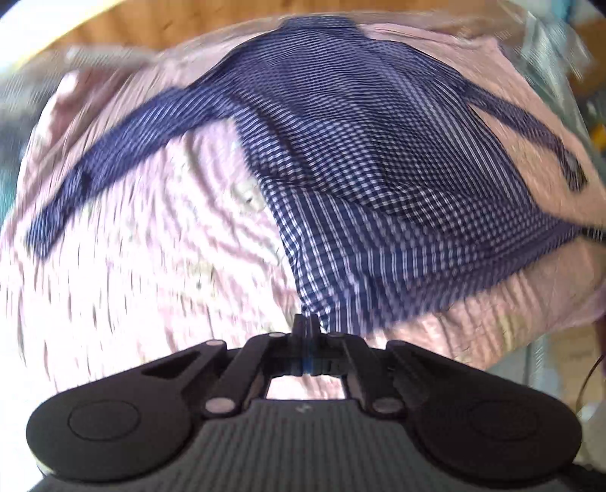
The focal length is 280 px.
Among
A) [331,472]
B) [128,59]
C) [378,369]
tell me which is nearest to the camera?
[331,472]

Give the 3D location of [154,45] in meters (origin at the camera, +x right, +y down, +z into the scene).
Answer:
(-0.351, -0.490, 0.445)

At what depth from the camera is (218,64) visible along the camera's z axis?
469mm

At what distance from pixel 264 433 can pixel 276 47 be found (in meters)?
0.646

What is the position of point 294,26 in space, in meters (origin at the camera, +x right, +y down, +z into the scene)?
(-0.024, -0.541, 0.499)

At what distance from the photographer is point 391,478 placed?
0.037 meters

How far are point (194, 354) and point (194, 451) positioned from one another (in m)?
0.045

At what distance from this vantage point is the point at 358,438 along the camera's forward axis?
1.89 inches

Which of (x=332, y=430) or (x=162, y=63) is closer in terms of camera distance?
(x=332, y=430)

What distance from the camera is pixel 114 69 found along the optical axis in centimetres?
43.1

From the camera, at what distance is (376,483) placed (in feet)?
0.118

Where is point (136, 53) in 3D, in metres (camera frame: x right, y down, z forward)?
(-0.391, -0.472, 0.436)

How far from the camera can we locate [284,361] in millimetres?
99

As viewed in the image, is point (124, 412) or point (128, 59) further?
point (128, 59)

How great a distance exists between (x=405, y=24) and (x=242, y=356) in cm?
81.0

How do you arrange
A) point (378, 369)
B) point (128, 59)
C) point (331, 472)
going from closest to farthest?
point (331, 472) → point (378, 369) → point (128, 59)

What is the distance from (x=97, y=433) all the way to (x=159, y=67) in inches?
28.56

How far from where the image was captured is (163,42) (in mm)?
450

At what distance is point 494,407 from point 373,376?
0.035m

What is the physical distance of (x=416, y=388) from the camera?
65 millimetres

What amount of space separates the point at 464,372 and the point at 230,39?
2.400 feet

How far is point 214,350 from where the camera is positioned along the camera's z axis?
3.44 inches

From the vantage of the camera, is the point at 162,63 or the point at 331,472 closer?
the point at 331,472
